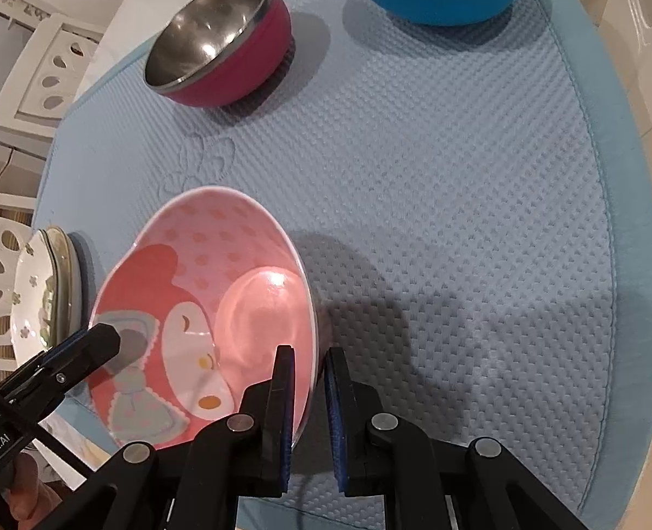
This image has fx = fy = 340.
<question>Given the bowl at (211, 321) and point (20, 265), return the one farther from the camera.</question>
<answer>point (20, 265)</answer>
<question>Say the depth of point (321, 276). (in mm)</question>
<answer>180</answer>
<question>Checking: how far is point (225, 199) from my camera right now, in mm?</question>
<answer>129</answer>
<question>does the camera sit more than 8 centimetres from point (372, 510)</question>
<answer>Yep</answer>
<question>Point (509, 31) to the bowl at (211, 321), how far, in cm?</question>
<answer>25.5</answer>
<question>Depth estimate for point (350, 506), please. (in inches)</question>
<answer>5.8</answer>
